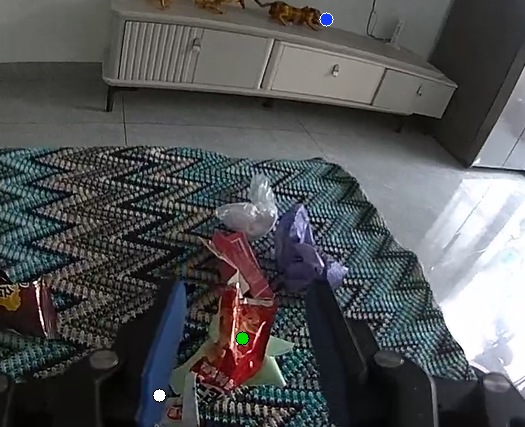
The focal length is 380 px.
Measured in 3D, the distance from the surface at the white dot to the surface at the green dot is 15 centimetres.
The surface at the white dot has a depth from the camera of 8 centimetres.
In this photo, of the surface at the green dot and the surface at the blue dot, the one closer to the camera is the surface at the green dot.
